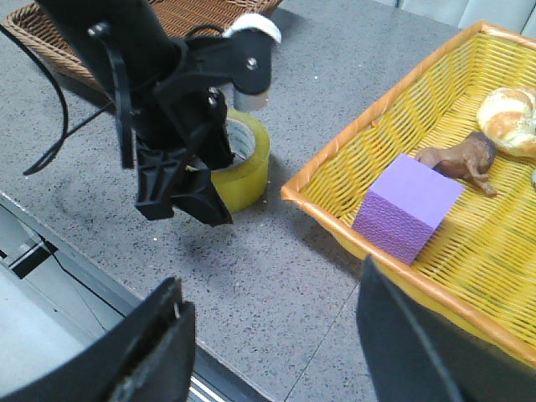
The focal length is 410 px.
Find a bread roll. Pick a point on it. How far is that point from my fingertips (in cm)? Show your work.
Where the fingertips would meet: pixel (276, 304), depth ≈ 11.7 cm
Bread roll: pixel (507, 117), depth ≈ 43.8 cm
Ahead = object depth - fingertip depth = 43.8 - 11.7 = 32.1 cm
Right of the fingertips ≈ 25.2 cm
Down from the fingertips ≈ -10.9 cm
Total distance = sqrt(ahead^2 + right^2 + down^2) = sqrt(32.1^2 + 25.2^2 + (-10.9)^2) = 42.2 cm
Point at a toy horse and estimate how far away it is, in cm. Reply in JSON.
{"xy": [461, 160], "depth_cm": 41.9}
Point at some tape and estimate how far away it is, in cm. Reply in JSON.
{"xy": [252, 163], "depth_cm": 38.9}
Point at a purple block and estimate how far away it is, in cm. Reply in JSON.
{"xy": [408, 208], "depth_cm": 32.5}
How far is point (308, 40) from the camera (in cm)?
62.9
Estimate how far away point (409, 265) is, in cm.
35.1
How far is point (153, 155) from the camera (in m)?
0.296
